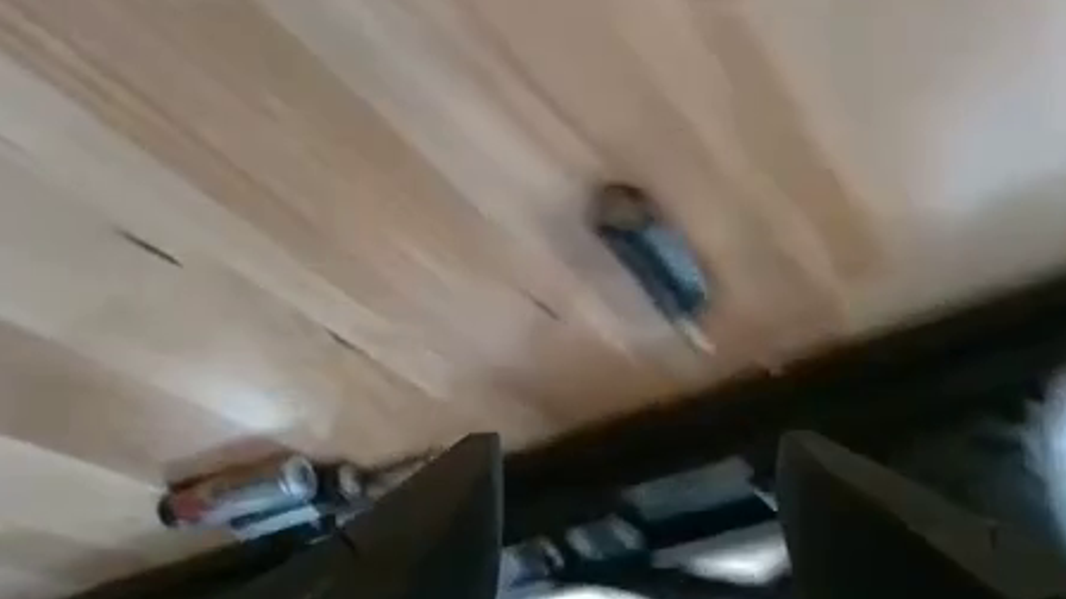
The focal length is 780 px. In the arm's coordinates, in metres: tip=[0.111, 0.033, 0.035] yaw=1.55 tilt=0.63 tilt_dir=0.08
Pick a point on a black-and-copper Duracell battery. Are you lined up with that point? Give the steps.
Black-and-copper Duracell battery: at (650, 248)
Spot straight below the gripper: (617, 201)
Gap right in the image: about 0.006 m
Gap up in the image: about -0.011 m
Image right, in the arm's axes = (cos(yaw), sin(yaw)) = (cos(1.55), sin(1.55)) = (0.021, 1.000)
Image up, in the arm's axes = (-sin(yaw), cos(yaw)) = (-1.000, 0.021)
Move = gap right * image right + gap up * image up = 0.006 * (0.021, 1.000) + (-0.011) * (-1.000, 0.021) = (0.011, 0.006) m
Target = tip + move = (0.111, 0.033) + (0.011, 0.006) = (0.122, 0.039) m
Distance to move = sqrt(0.011^2 + 0.006^2) = 0.013 m
Lined up (within 0.02 m)? 0.013 < 0.02, so yes
